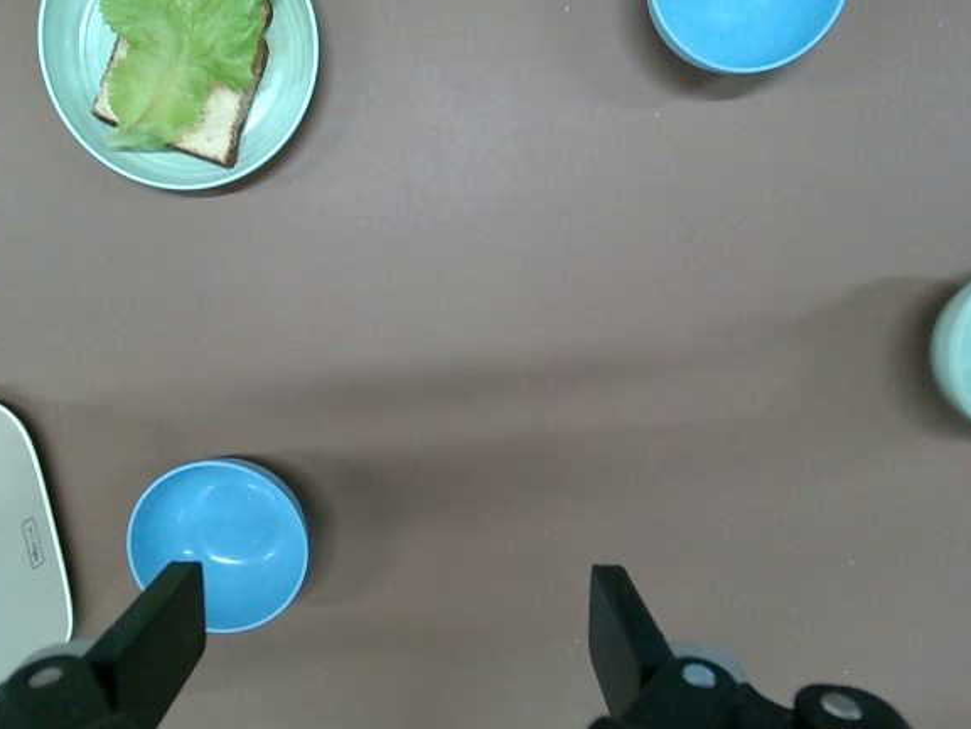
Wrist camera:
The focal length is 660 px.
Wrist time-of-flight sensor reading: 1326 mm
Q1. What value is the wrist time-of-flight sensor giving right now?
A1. 1326 mm

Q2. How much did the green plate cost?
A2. The photo can't tell me what the plate cost.

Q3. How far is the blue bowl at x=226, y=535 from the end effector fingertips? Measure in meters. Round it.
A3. 0.41 m

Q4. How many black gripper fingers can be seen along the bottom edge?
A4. Two fingers

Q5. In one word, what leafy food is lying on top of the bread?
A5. Lettuce

